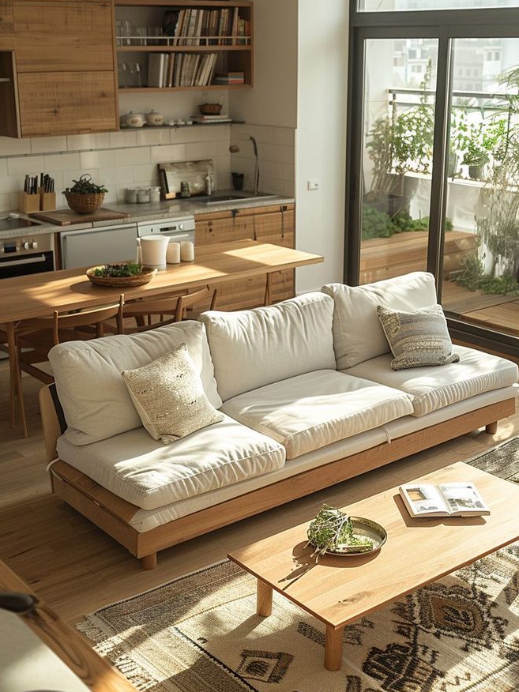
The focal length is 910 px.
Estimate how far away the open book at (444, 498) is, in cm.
394.1
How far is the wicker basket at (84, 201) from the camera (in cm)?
705.9
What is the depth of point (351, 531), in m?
3.613
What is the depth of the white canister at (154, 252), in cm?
592.6
